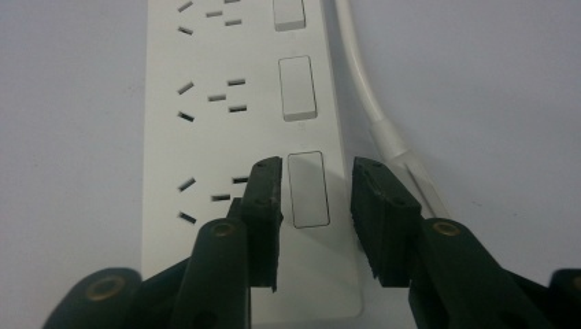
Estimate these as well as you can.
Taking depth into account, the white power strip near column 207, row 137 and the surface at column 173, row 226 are 4.0 cm apart.
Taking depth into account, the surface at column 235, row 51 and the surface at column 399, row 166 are 8.8 cm apart.
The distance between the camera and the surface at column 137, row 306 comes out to 5.3 cm.
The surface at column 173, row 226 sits 10.9 cm from the camera.
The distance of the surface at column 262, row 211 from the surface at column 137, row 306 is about 3.0 cm.
